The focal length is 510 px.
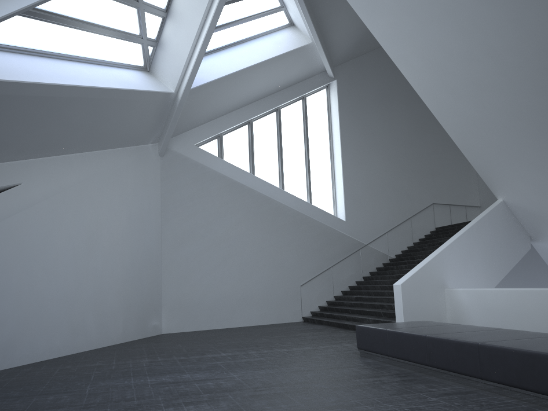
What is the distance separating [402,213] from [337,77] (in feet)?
20.9

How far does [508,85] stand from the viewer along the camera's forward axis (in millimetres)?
11244

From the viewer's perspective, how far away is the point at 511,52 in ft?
33.8

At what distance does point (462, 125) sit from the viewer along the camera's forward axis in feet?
46.1

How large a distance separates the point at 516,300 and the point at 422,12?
254 inches

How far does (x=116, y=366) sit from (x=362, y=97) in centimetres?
1593

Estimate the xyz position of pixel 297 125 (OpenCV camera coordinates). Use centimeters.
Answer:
(93, -319, 2047)

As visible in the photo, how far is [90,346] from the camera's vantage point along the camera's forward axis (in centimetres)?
1215

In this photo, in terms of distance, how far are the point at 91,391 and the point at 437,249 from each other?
9.59 m

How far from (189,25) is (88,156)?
4312 millimetres

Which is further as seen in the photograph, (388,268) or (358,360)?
(388,268)

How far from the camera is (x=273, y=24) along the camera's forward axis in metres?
17.8

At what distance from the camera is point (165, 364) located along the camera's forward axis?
9.45m

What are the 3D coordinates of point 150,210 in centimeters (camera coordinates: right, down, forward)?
(-374, 17, 1557)

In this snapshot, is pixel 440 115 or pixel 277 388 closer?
pixel 277 388

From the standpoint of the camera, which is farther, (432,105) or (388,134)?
(388,134)

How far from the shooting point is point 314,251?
19238 mm

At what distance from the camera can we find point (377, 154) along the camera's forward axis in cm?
2177

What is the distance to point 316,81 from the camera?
808 inches

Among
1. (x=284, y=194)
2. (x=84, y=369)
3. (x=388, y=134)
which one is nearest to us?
(x=84, y=369)

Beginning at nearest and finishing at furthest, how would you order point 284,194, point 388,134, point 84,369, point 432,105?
point 84,369 < point 432,105 < point 284,194 < point 388,134

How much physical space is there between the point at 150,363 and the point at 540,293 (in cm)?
775

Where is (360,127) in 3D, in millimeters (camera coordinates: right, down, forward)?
(3607, -3247, 21474)
